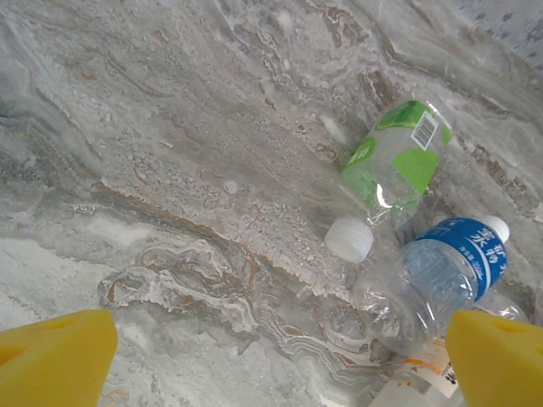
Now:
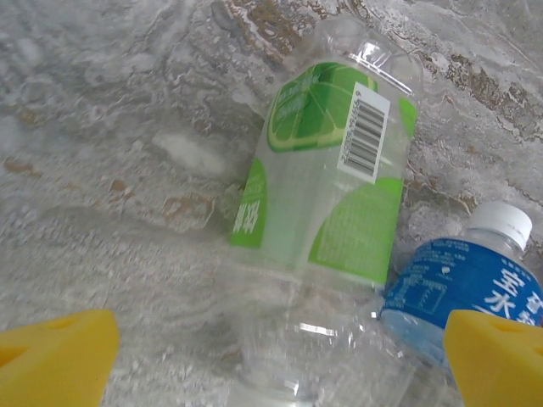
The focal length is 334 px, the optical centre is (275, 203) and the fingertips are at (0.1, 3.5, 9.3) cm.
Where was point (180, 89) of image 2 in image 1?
[336, 101]
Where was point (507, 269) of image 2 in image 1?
[486, 228]
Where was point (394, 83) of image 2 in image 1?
[442, 119]
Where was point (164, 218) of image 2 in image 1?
[315, 149]
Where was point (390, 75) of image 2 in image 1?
[441, 116]
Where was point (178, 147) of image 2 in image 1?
[329, 124]
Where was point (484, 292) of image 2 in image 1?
[471, 233]
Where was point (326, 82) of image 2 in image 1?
[411, 106]
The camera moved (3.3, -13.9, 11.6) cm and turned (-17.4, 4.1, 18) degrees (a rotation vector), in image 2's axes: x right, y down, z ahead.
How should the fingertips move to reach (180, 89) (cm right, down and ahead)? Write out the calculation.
Match in image 1: (336, 101)
Lens distortion: small
Corrected for the turn = (336, 101) rotated by (17.4, -4.1, -18) degrees = (262, -36)
Disparity in y = -36 − 89 = -125 px
Pixels from centre = -36 − 203 = -239 px
Depth = (focal length × move down − pixels from centre × move ahead) / disparity = (334 × (-13.9) − (-239) × 11.6) / (-125) = (-4642.6 − (-2772.4)) / (-125) = -1870.2 / (-125) = 15.0 cm
Right of the camera = (x − centre x) × depth / focal length = (180 − 275) × 15.0 / 334 = -4.3 cm
Down from the camera = (y − centre y) × depth / focal length = (89 − 203) × 15.0 / 334 = -5.1 cm
Offset = (right, down, depth) − fingertips = (-4.3, -5.1, 15.0) − (0.1, 3.5, 9.3) = (-4.4, -8.6, 5.7) cm
Would closing now pinch that exact spot? no
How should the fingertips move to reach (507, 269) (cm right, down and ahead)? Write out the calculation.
Match in image 1: (486, 228)
Lens distortion: small
Corrected for the turn = (486, 228) rotated by (17.4, -4.1, -18) degrees = (446, 63)
Disparity in y = 63 − 269 = -206 px
Pixels from centre = 63 − 203 = -140 px
Depth = (focal length × move down − pixels from centre × move ahead) / disparity = (334 × (-13.9) − (-140) × 11.6) / (-206) = (-4642.6 − (-1624)) / (-206) = -3018.6 / (-206) = 14.7 cm
Right of the camera ≈ 10.4 cm
Down from the camera ≈ 2.9 cm
Offset = (right, down, depth) − fingertips = (10.4, 2.9, 14.7) − (0.1, 3.5, 9.3) = (10.3, -0.6, 5.4) cm
Would closing now pinch that exact spot? no
